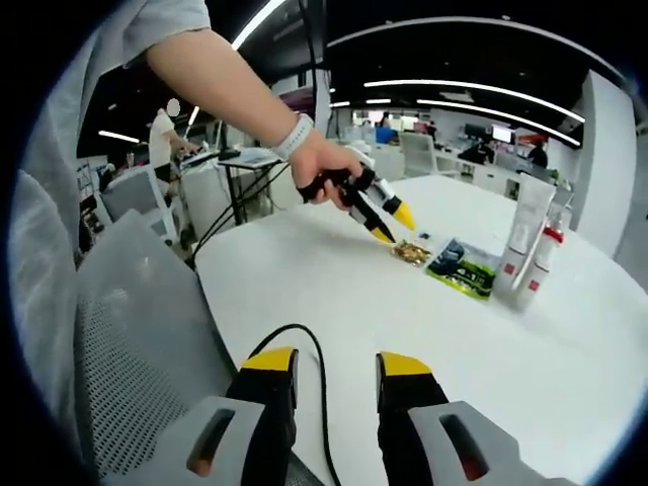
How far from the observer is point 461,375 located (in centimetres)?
17.3

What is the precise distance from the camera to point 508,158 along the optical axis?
90.90 inches

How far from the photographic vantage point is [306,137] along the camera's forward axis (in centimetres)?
24.7

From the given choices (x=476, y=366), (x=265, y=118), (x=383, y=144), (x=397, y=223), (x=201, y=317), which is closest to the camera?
(x=476, y=366)

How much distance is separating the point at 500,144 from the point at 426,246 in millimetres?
4920

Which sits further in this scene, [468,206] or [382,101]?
[382,101]

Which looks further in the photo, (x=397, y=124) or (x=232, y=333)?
(x=397, y=124)

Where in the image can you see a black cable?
(323, 386)

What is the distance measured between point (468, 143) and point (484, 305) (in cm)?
575.8

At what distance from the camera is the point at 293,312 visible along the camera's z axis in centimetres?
25.8

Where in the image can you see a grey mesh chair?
(132, 333)

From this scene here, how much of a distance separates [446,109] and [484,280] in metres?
6.259

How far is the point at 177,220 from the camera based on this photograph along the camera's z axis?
113.6cm

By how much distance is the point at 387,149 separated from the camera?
2.487 m

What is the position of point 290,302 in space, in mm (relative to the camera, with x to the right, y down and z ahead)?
(-63, 64, 273)

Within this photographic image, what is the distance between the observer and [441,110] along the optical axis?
442.9 cm

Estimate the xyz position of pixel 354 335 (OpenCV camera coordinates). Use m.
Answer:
(0.019, 0.093, 0.230)

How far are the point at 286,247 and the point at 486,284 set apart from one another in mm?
354

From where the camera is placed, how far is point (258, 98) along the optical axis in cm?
19.6
